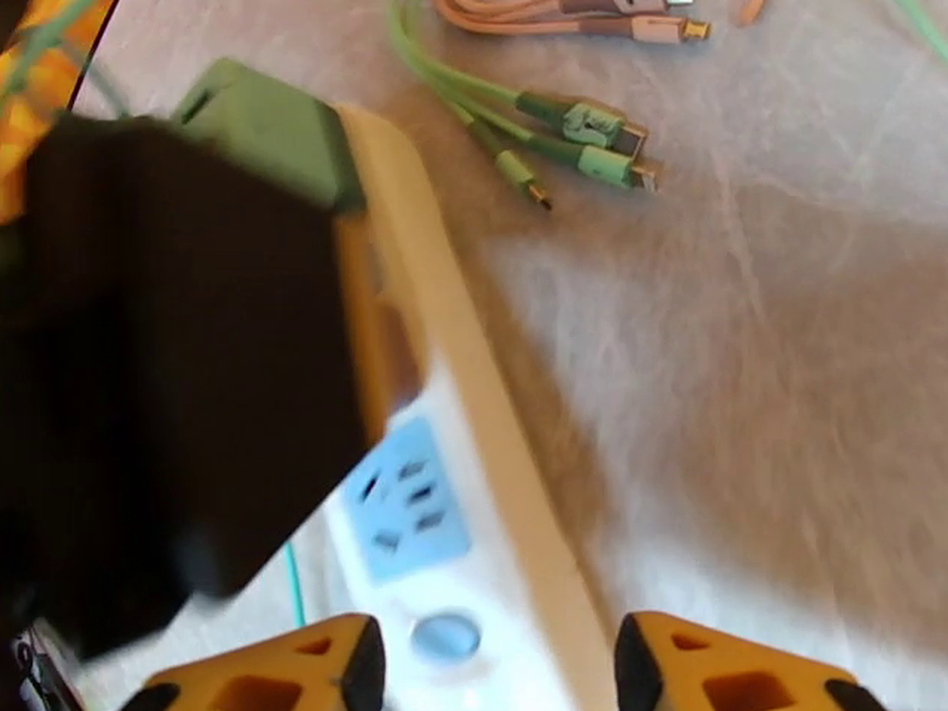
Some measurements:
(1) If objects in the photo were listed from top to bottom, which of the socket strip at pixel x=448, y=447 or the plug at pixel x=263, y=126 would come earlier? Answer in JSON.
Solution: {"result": "the plug"}
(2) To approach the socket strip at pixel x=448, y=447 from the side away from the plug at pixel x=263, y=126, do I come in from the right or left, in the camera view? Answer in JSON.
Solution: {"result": "right"}
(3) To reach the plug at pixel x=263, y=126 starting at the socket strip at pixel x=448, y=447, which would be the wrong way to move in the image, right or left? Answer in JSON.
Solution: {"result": "right"}
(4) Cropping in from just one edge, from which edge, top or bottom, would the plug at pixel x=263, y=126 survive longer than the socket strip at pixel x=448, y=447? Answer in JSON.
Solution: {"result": "bottom"}
